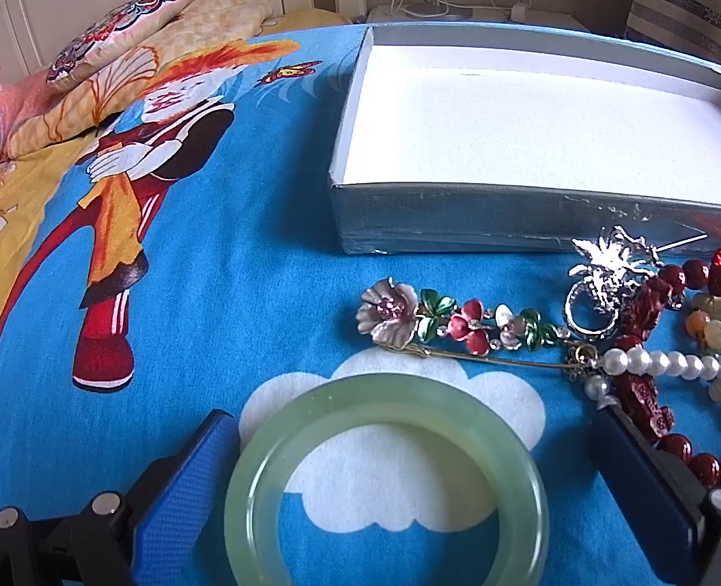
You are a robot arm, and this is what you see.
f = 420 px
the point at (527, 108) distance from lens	205 mm
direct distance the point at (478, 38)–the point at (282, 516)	271 mm
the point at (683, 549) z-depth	48 mm
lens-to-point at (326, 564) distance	94 mm
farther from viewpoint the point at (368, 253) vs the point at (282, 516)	The point at (368, 253)
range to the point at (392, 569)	91 mm
